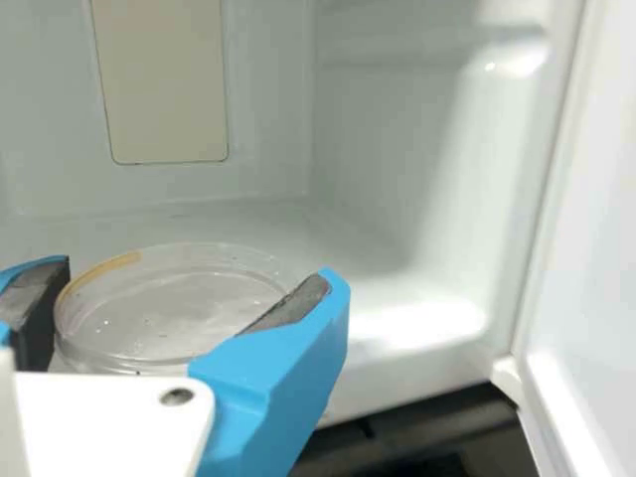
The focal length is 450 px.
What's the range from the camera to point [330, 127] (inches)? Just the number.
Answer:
15.7
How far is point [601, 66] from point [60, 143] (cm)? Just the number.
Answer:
37.4
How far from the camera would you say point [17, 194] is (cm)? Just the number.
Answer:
36.7
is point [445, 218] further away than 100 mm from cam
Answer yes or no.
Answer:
yes
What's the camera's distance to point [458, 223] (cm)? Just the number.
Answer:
25.5
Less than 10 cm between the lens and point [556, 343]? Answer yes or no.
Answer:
no
